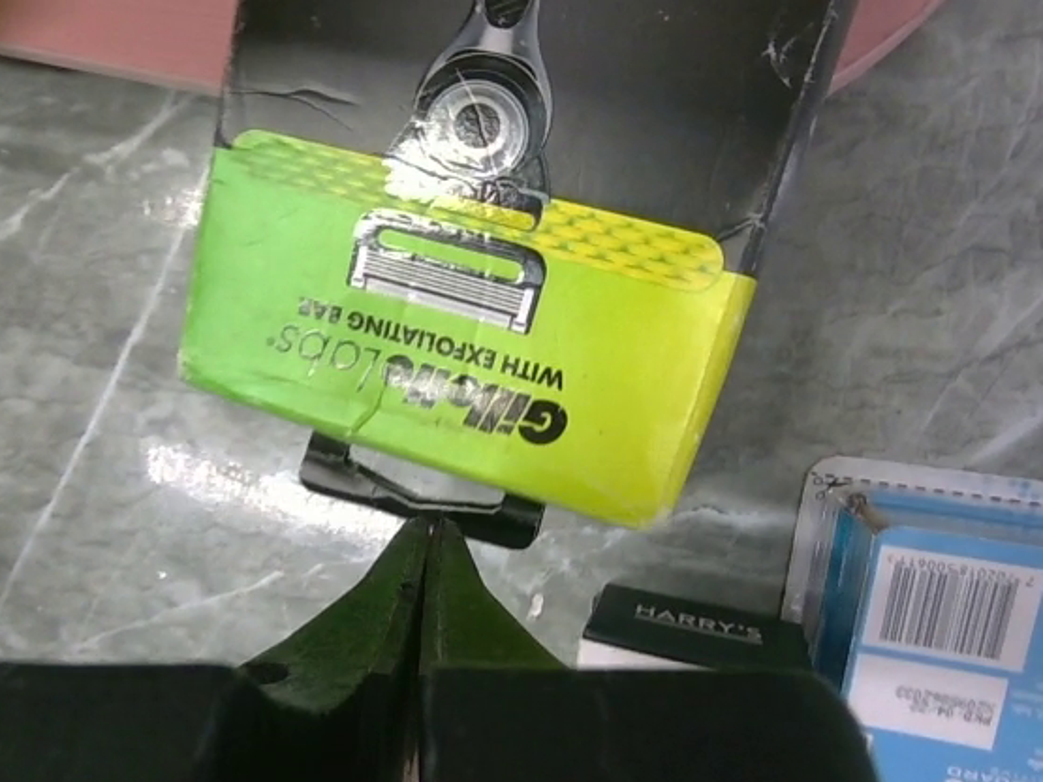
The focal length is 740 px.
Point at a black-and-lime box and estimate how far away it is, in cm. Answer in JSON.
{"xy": [489, 215], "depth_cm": 12.4}
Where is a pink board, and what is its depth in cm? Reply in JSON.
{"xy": [168, 42], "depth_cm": 19.1}
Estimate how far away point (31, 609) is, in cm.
27.1
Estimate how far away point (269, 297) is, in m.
0.136
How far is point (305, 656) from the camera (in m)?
0.080
